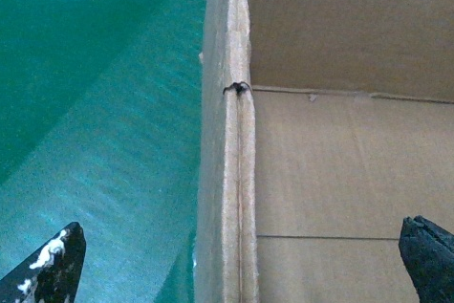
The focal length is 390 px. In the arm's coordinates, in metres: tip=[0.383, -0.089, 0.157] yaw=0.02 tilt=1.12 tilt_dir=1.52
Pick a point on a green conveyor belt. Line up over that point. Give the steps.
Green conveyor belt: pixel (51, 23)
Where the gripper would land: (244, 240)
Gap right in the image: about -0.153 m
Gap up in the image: about 0.300 m
Image right, in the arm's axes = (cos(yaw), sin(yaw)) = (cos(0.02), sin(0.02)) = (1.000, 0.020)
Image up, in the arm's axes = (-sin(yaw), cos(yaw)) = (-0.020, 1.000)
Move = gap right * image right + gap up * image up = -0.153 * (1.000, 0.020) + 0.300 * (-0.020, 1.000) = (-0.159, 0.297) m
Goal = tip + move = (0.383, -0.089) + (-0.159, 0.297) = (0.224, 0.208) m
Distance to move = sqrt((-0.159)^2 + 0.297^2) = 0.337 m
Lined up before moving (within 0.02 m)? 0.337 >= 0.02, so no
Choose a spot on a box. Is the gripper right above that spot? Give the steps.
Box: pixel (356, 32)
Where the gripper would land: (244, 240)
Gap right in the image: about 0.126 m
Gap up in the image: about 0.213 m
Image right, in the arm's axes = (cos(yaw), sin(yaw)) = (cos(0.02), sin(0.02)) = (1.000, 0.020)
Image up, in the arm's axes = (-sin(yaw), cos(yaw)) = (-0.020, 1.000)
Move = gap right * image right + gap up * image up = 0.126 * (1.000, 0.020) + 0.213 * (-0.020, 1.000) = (0.122, 0.216) m
Goal = tip + move = (0.383, -0.089) + (0.122, 0.216) = (0.505, 0.127) m
Distance to move = sqrt(0.122^2 + 0.216^2) = 0.248 m
Lined up (within 0.02 m)? 0.248 >= 0.02, so no
